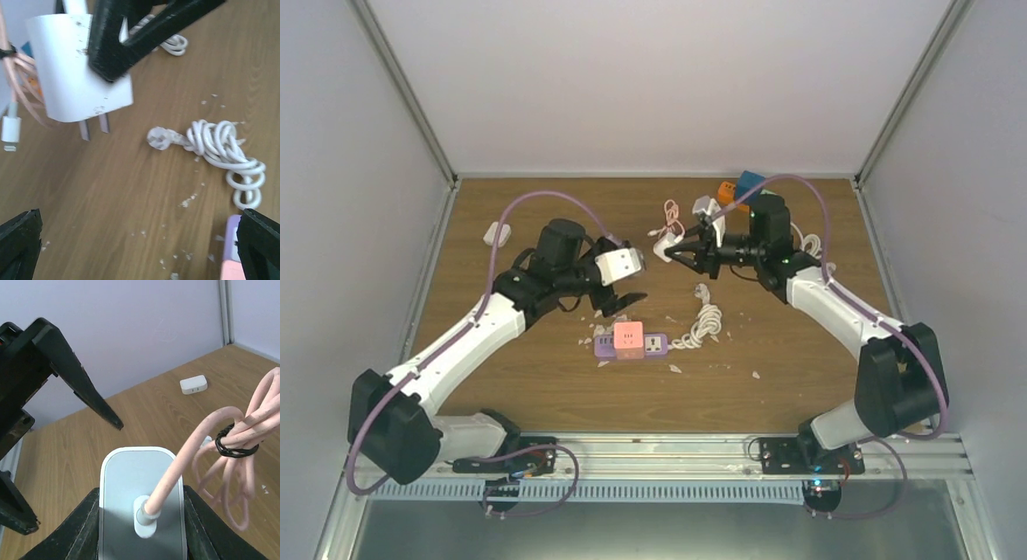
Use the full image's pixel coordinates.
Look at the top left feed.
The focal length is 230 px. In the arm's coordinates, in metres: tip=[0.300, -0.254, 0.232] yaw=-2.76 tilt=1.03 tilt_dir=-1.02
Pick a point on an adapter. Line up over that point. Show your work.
Adapter: at (76, 76)
Where the gripper would land: (188, 263)
Error right in the image ≈ -0.015 m
Error up in the image ≈ 0.051 m
Image right, in the arm's axes = (cos(yaw), sin(yaw)) = (cos(-2.76), sin(-2.76)) = (-0.928, -0.372)
Image up, in the arm's axes = (-sin(yaw), cos(yaw)) = (0.372, -0.928)
Move = error right * image right + error up * image up = -0.015 * (-0.928, -0.372) + 0.051 * (0.372, -0.928) = (0.033, -0.042) m
Goal = tip + move = (0.300, -0.254) + (0.033, -0.042) = (0.333, -0.296) m
Distance to move = sqrt(0.033^2 + (-0.042)^2) = 0.053 m
Lined up already (within 0.02 m)? 0.053 >= 0.02, so no
